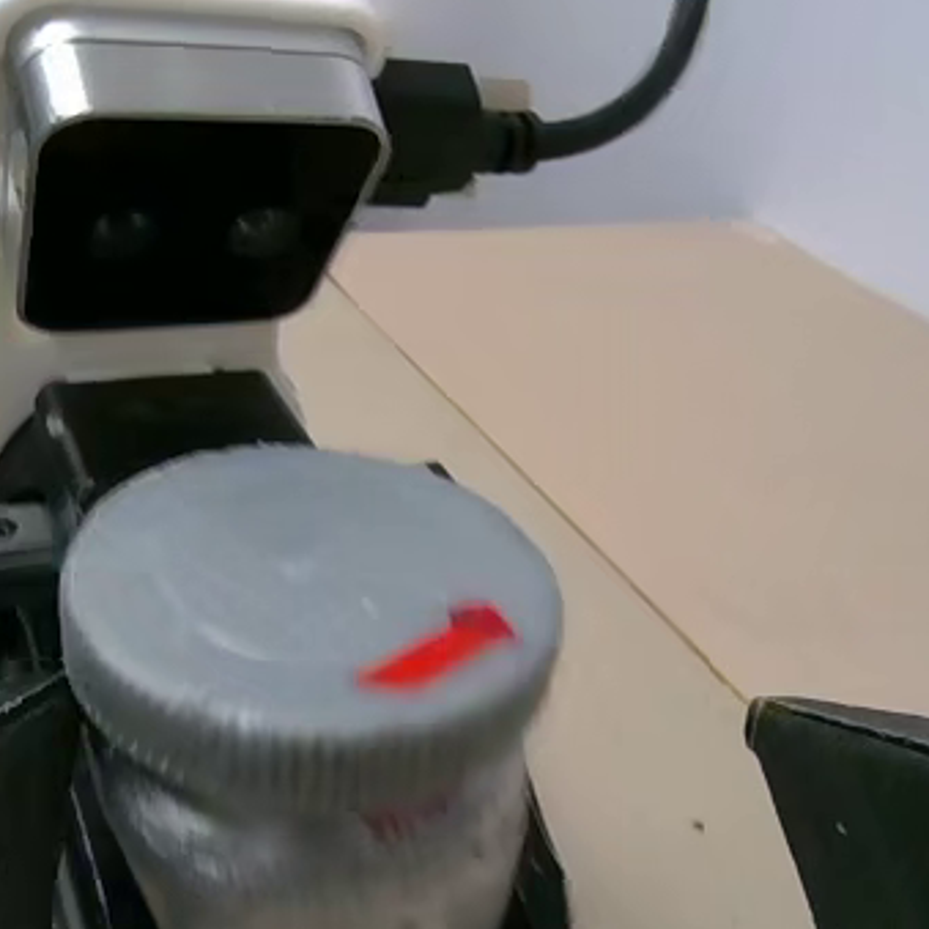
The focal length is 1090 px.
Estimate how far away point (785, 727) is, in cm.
9.6
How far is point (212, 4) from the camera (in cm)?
11.1
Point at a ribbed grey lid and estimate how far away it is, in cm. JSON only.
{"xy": [308, 628], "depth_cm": 9.3}
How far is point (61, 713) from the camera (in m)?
0.094
